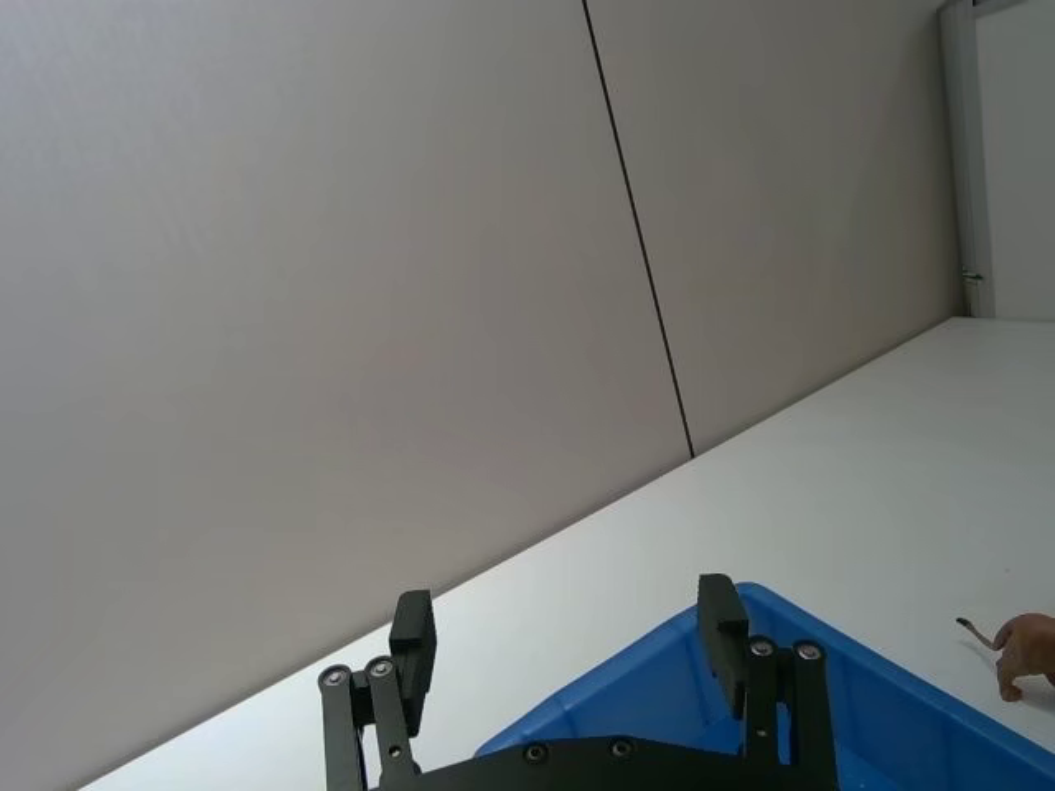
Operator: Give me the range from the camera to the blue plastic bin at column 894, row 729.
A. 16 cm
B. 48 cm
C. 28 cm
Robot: C.
